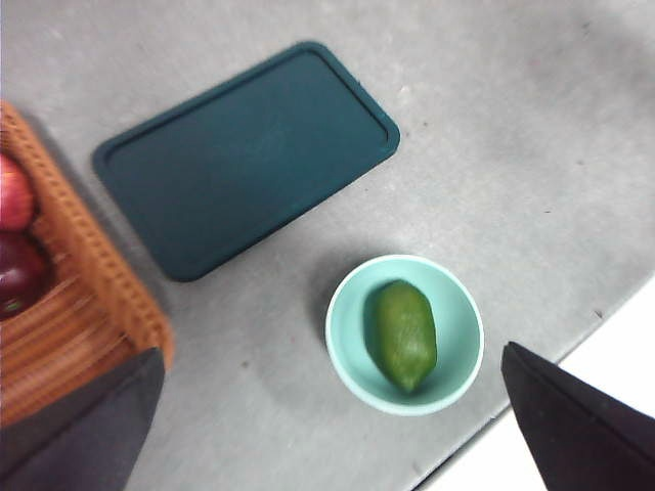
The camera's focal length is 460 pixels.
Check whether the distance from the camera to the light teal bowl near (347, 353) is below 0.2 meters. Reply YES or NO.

NO

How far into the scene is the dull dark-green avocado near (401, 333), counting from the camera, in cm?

36.1 centimeters

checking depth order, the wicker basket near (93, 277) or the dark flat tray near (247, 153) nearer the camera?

the wicker basket

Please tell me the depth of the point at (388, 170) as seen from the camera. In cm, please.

46.3 centimeters

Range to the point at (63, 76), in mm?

470 millimeters

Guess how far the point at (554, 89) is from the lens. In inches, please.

20.4 inches

